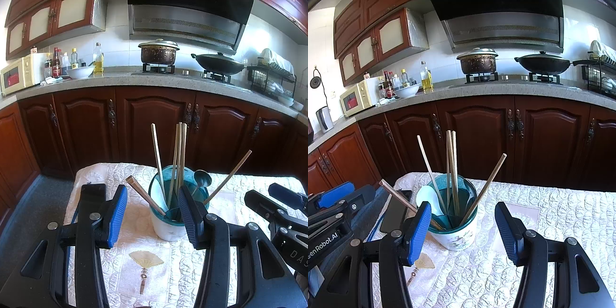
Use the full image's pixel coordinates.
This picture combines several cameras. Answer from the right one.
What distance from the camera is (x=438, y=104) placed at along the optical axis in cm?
73.3

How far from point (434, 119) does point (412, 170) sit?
1.602 ft

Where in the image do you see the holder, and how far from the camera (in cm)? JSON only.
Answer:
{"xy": [459, 237], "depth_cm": 23.3}

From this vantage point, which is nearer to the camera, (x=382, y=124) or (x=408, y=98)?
(x=408, y=98)

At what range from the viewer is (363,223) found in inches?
37.54

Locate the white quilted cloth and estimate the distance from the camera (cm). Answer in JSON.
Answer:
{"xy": [566, 213], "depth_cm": 27.6}

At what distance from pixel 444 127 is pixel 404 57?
965mm

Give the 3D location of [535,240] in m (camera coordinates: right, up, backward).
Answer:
(0.042, -0.048, -0.065)

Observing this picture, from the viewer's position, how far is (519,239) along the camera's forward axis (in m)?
0.068

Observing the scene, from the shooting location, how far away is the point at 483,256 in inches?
10.21

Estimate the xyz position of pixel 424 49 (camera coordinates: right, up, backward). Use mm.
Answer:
(-332, 948, -1044)

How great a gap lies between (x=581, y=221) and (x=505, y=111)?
1.814 ft

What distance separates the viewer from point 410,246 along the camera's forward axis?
0.062m

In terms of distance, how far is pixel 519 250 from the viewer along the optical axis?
0.063 metres

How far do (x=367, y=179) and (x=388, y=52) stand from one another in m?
1.131

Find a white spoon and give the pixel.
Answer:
(427,198)

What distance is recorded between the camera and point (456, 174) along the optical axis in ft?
0.954

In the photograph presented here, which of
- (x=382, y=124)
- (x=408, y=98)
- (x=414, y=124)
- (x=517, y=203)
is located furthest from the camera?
(x=382, y=124)

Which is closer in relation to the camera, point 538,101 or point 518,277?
point 518,277

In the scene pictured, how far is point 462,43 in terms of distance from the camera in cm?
92.8
